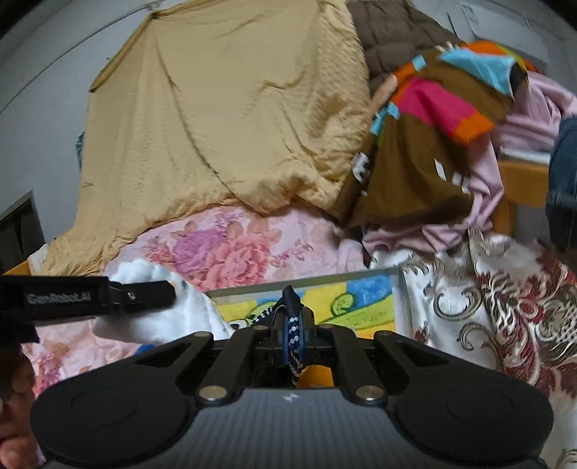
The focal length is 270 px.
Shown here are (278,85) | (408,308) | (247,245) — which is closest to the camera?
(408,308)

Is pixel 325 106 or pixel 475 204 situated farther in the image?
pixel 325 106

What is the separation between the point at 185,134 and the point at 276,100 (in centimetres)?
31.6

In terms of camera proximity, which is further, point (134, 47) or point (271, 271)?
point (134, 47)

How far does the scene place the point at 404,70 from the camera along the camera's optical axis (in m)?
0.44

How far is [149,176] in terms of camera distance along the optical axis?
71.0 cm

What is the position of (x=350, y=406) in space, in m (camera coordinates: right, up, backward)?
(0.013, -0.034, -0.051)

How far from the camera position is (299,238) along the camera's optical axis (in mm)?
559

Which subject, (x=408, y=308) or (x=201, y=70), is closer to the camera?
(x=408, y=308)

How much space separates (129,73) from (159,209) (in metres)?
0.77

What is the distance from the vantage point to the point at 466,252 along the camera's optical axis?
0.30 m

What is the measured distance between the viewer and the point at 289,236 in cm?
56.6

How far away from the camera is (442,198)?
12.11 inches

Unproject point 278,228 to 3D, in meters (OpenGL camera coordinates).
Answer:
(-0.028, 0.049, -0.580)

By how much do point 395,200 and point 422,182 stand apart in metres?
0.05

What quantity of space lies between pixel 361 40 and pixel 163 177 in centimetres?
65.8

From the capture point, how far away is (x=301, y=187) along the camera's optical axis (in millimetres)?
569

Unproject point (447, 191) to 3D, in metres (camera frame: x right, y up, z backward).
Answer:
(0.202, 0.077, -0.301)

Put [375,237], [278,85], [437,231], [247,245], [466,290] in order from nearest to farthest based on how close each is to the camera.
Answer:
[466,290] → [437,231] → [375,237] → [247,245] → [278,85]

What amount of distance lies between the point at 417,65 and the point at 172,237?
2.255ft

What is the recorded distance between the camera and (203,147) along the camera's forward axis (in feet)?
2.39

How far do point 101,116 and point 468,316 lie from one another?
1353mm

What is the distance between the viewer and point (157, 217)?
0.64 m
